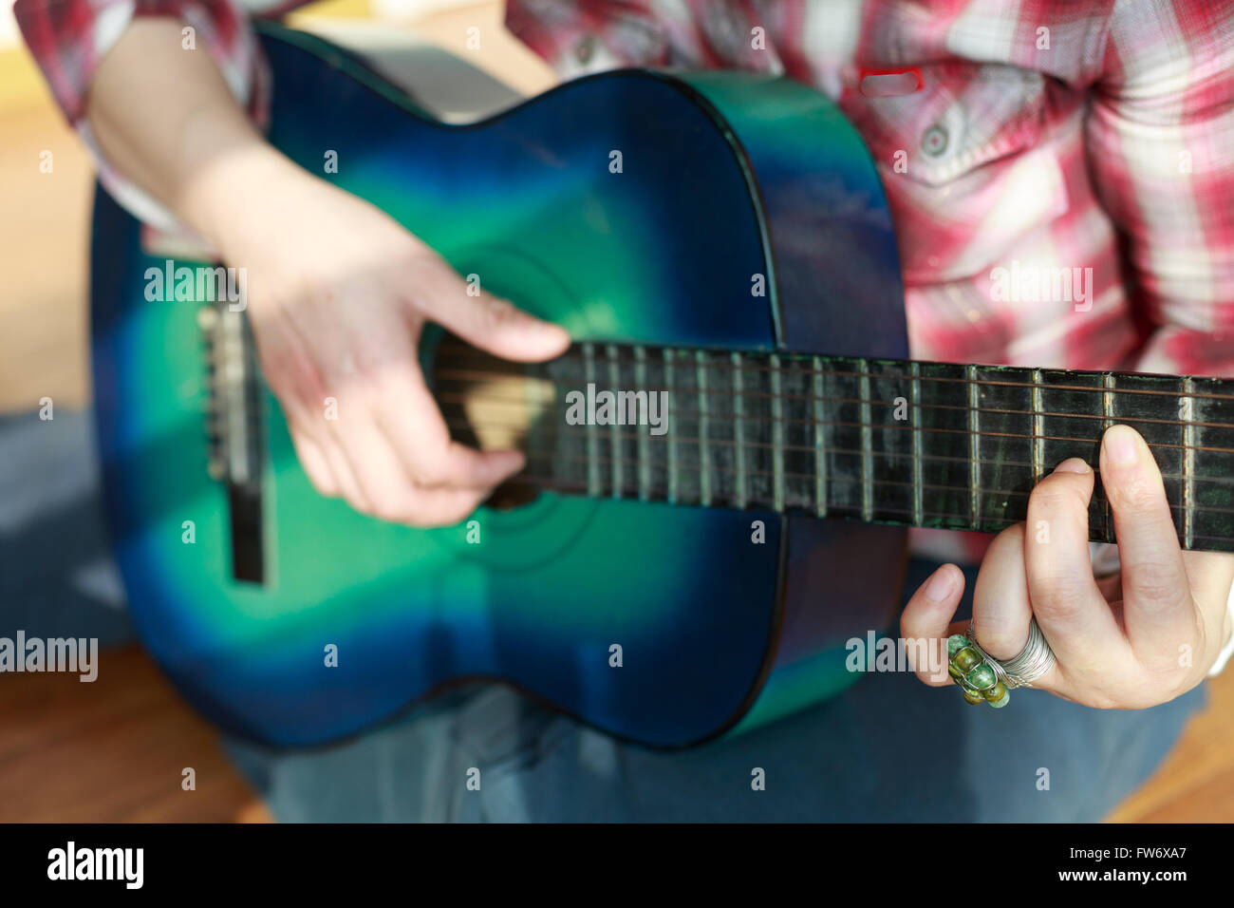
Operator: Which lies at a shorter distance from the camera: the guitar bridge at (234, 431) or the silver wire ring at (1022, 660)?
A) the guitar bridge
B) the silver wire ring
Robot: B)
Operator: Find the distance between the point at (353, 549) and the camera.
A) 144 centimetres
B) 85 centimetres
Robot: B)
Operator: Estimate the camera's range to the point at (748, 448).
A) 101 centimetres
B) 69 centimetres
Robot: B)
